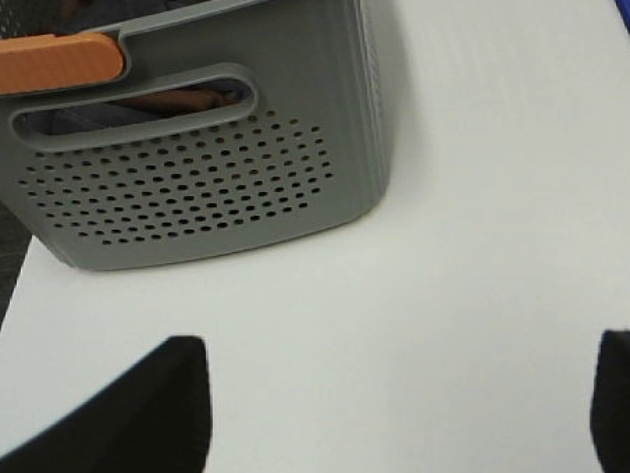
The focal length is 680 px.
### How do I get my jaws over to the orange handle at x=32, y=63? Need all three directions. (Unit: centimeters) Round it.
16 centimeters left, 2 centimeters up and 21 centimeters forward.

